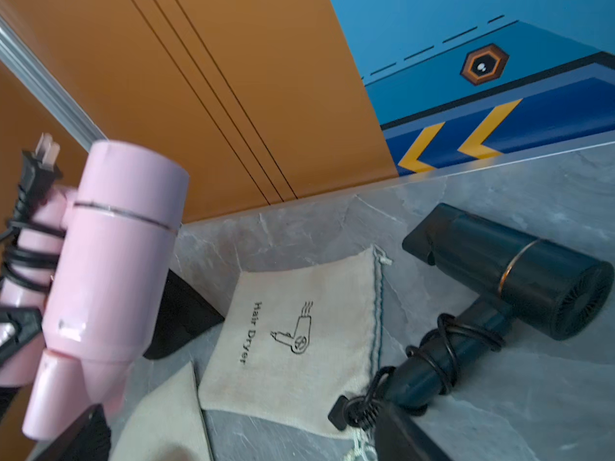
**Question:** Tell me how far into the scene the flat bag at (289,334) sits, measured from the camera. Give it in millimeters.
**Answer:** 441

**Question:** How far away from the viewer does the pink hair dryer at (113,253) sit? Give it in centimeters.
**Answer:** 16.5

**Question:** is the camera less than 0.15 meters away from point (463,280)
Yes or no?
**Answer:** no

